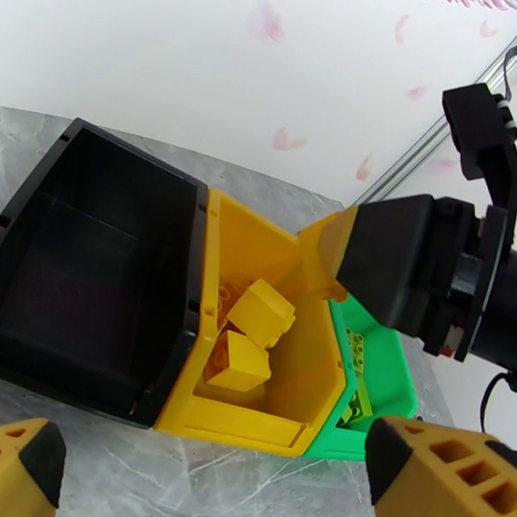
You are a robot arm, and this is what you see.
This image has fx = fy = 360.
How far is the black bin at (142, 167) from the end effector fingertips in inches? Tell me briefly. Approximately 8.6 in.
